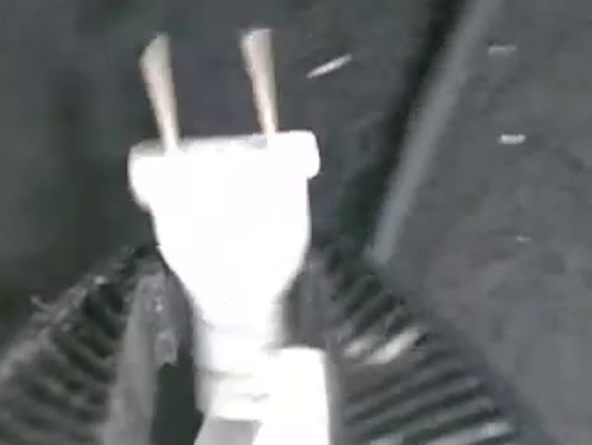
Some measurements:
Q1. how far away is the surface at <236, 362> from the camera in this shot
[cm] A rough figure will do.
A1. 12 cm

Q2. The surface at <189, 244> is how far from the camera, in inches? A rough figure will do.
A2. 5 in

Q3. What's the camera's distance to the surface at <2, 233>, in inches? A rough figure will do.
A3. 5 in

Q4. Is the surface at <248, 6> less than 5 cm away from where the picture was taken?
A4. No

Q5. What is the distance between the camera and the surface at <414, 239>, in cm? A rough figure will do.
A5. 15 cm

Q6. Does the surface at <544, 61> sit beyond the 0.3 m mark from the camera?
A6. No

